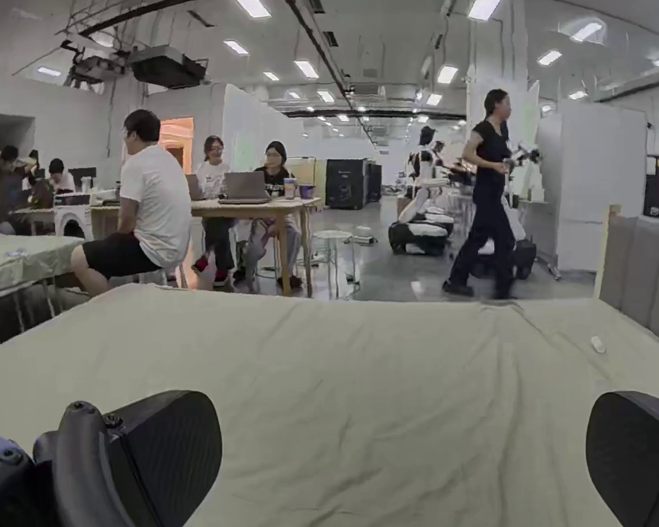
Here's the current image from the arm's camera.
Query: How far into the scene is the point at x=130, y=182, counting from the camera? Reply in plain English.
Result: Around 1.47m.
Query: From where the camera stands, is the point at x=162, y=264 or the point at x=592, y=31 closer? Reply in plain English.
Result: The point at x=162, y=264 is nearer.
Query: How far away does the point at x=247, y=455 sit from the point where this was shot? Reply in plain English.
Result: Depth: 0.49m.
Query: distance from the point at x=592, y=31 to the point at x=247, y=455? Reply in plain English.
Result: Estimated: 8.46m.
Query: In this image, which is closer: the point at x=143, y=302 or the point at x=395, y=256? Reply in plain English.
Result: The point at x=143, y=302 is nearer.
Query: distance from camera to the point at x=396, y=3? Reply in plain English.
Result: That's 5.36m.
